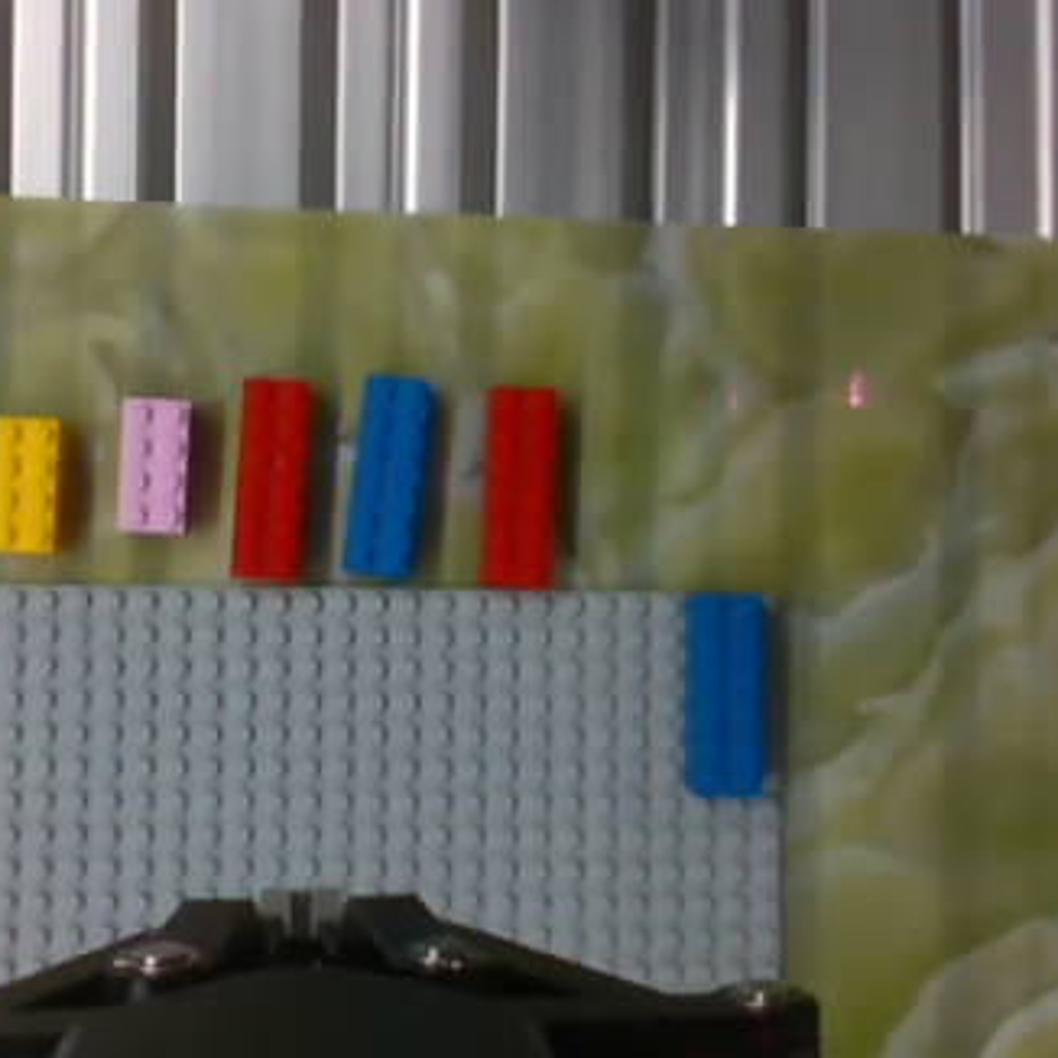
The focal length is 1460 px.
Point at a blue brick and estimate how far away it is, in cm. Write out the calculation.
Position in the image: (722, 618)
Opposite edges: (725, 595), (725, 796)
Apparent size = 796 - 595 = 201 px
Actual size ~ 4.7 cm
Distance = focal length * actual size / apparent size = 1460 * 4.7 / 201 = 34.1 cm
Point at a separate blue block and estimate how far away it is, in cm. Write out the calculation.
Position in the image: (397, 397)
Opposite edges: (375, 577), (399, 377)
Apparent size = sqrt((399 - 375)**2 + (577 - 377)**2) = 201 px
Actual size ~ 4.8 cm
Distance = focal length * actual size / apparent size = 1460 * 4.8 / 201 = 34.9 cm
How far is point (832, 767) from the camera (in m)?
0.358
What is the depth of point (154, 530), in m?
0.345
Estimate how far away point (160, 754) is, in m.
0.351
